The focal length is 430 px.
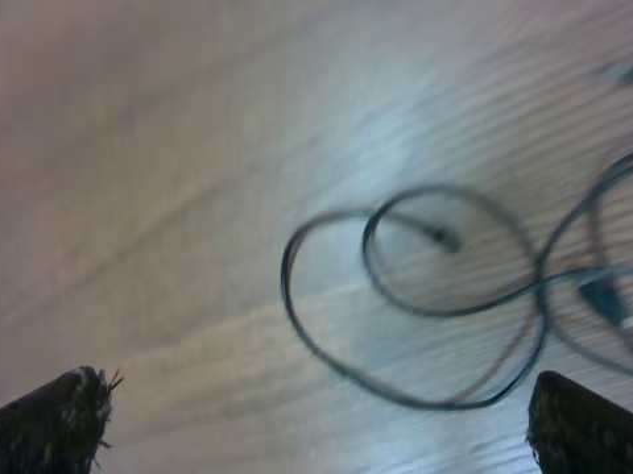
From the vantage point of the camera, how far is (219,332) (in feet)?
1.308

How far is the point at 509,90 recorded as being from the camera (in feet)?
1.019

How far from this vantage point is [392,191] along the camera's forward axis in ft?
1.121

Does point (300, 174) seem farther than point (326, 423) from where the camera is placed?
No

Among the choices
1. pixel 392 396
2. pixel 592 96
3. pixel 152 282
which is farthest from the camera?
pixel 152 282

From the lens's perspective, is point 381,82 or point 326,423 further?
point 326,423

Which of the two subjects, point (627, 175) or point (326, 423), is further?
point (326, 423)

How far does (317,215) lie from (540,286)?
18.3 centimetres

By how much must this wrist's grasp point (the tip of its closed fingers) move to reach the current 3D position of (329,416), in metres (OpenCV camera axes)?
(0.010, 0.126, 0.287)

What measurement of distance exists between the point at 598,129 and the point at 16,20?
520 mm

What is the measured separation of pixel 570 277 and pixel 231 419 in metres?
0.321

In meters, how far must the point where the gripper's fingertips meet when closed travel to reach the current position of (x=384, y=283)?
0.264

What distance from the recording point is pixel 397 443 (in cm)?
36.8

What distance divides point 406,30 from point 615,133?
168 millimetres

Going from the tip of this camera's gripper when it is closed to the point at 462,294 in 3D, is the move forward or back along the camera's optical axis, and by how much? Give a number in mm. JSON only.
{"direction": "forward", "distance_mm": 243}

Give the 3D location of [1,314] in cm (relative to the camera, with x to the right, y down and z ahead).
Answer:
(-34.0, 8.4, 46.5)

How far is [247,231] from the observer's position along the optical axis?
37.9cm

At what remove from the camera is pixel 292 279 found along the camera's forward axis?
37.4 centimetres

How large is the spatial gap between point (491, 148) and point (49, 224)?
421mm

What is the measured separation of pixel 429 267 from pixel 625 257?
0.140 m

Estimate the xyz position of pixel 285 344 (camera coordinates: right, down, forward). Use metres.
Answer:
(-0.027, 0.096, 0.383)

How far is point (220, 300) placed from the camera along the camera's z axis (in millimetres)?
394

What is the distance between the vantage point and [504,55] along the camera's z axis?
30.8 centimetres

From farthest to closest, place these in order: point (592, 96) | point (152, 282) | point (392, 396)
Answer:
1. point (152, 282)
2. point (392, 396)
3. point (592, 96)

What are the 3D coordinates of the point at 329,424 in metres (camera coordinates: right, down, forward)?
(0.011, 0.168, 0.383)

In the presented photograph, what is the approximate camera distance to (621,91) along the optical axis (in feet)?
0.958

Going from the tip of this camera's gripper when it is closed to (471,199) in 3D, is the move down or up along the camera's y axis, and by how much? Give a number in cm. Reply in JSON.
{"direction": "up", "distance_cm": 6.3}
